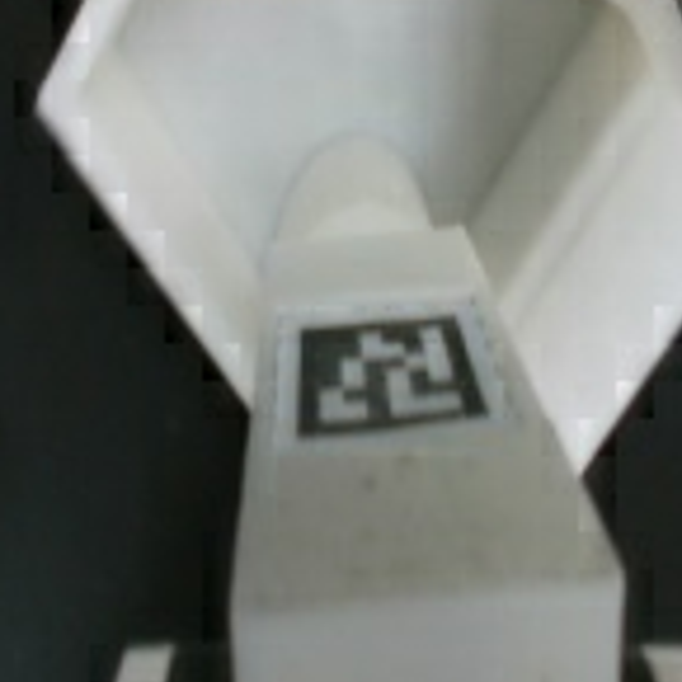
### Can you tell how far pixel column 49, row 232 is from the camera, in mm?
149

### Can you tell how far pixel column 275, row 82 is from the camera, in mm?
143

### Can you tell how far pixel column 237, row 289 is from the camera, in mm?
138

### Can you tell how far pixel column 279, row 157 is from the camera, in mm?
147

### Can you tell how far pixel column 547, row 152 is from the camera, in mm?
136

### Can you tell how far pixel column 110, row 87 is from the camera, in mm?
131

